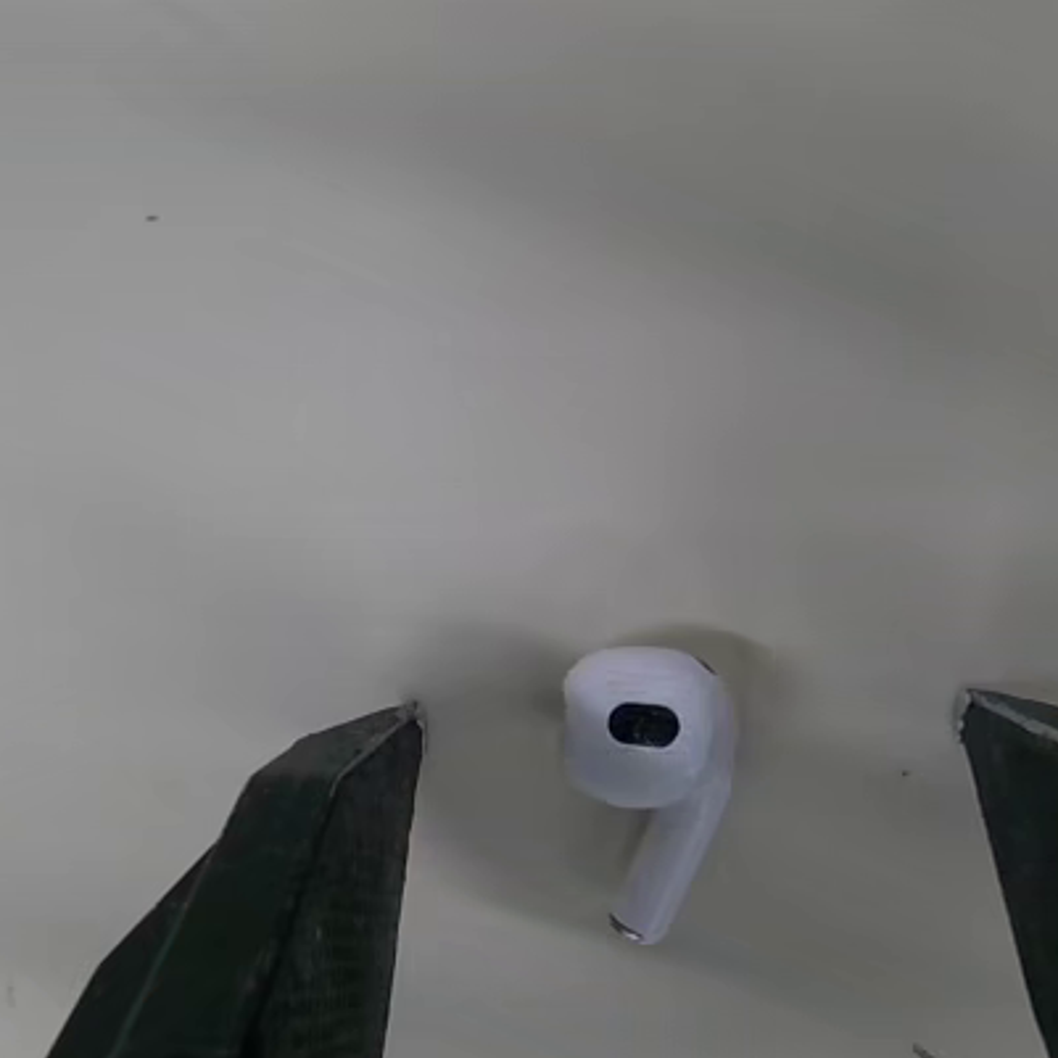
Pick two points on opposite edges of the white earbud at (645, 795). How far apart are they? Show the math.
Actual span ≈ 1.5 cm
Opposite edges: (592, 795), (729, 795)
Span in the image = 729 - 592 = 137 px
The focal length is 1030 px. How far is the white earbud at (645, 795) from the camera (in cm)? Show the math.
Distance from the camera = focal length × actual span / span in the image = 1030 × 1.5 / 137 = 11.3 cm
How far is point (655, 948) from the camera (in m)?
0.120
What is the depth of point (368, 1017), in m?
0.081
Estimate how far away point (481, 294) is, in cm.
10.1
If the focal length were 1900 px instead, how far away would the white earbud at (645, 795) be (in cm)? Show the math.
Distance from the camera = focal length × actual span / span in the image = 1900 × 1.5 / 137 = 20.8 cm
